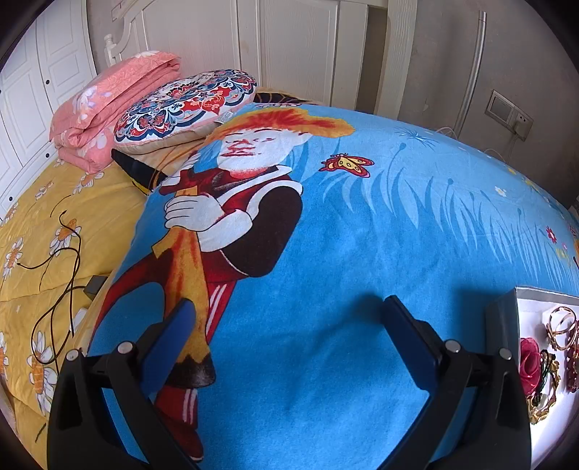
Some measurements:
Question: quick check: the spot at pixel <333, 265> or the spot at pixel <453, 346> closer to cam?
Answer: The spot at pixel <453, 346>.

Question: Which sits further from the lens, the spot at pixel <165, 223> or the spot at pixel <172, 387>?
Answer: The spot at pixel <165, 223>.

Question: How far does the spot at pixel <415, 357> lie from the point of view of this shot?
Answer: 71 millimeters.

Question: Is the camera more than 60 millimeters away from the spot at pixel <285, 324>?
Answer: Yes.

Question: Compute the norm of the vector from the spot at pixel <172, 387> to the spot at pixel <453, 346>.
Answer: 132 millimeters.

